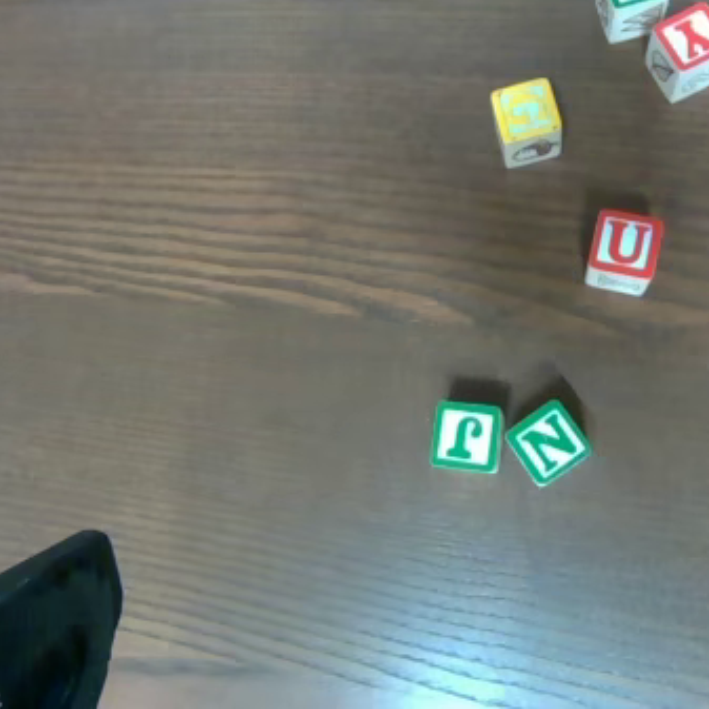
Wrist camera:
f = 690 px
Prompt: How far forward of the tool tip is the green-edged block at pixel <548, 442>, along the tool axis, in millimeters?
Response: 184 millimeters

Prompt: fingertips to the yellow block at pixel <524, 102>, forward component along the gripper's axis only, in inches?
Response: 11.4 inches

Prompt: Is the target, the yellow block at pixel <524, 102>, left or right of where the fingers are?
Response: right

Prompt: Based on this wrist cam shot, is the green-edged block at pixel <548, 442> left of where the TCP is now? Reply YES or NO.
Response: NO

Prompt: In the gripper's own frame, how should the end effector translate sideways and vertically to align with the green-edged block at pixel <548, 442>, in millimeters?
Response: right by 48 millimeters; down by 109 millimeters

